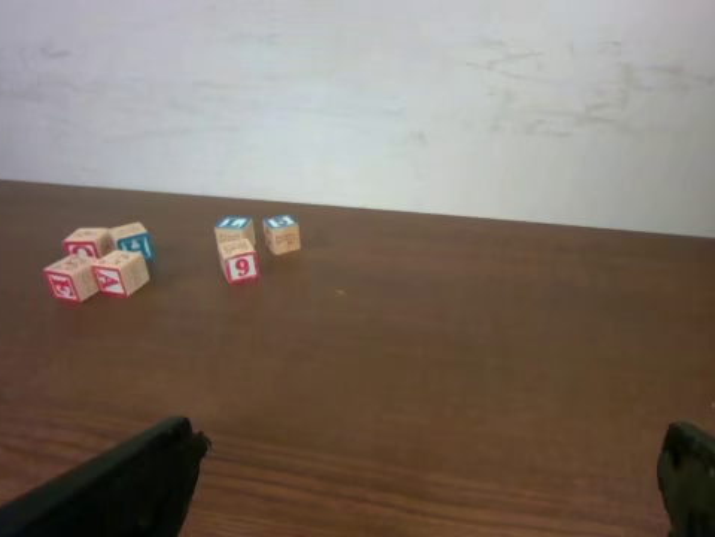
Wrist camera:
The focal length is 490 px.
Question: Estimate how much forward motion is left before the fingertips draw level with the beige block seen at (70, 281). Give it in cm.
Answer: 30.0 cm

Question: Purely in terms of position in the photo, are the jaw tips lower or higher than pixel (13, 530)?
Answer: higher

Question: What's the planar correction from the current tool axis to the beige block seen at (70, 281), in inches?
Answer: 12.3 in to the left / 4.5 in down

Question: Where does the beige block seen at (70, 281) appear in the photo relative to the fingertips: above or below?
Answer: above

